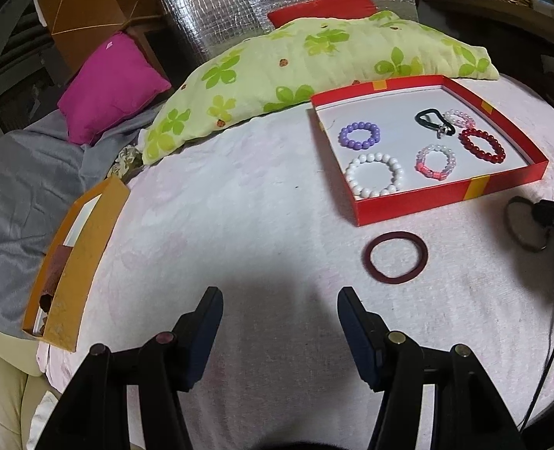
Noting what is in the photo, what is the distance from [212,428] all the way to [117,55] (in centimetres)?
94.4

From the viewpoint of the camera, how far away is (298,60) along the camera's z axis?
1.214 ft

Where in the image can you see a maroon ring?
(397, 257)

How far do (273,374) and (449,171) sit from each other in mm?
248

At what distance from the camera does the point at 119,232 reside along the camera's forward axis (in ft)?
1.189

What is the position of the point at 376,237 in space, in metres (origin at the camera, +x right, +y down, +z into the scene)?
(0.083, 0.010, 0.186)

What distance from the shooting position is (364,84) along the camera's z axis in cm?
33.1

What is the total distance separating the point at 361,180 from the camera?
9.07 inches

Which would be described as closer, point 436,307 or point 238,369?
point 436,307

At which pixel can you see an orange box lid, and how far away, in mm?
(77,259), 287 mm

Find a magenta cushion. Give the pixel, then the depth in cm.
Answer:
(112,84), 51.8 cm

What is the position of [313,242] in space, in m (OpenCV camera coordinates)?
(0.032, 0.016, 0.208)

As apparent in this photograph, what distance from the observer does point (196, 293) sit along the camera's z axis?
0.711 feet

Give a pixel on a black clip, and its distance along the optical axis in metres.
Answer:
[432, 121], 0.252 metres

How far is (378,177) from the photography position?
225 millimetres

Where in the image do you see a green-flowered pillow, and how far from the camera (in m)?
(297, 64), 0.371 m

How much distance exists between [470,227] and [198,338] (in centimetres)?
21.8

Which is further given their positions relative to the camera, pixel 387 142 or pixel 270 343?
pixel 387 142

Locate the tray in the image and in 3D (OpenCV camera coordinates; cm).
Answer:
(414, 204), at (11.7, -1.8, 17.9)

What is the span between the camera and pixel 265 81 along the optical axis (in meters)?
0.389

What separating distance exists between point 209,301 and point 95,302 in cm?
30.8

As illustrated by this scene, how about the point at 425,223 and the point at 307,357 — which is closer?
the point at 307,357

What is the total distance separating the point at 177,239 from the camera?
27.6 cm
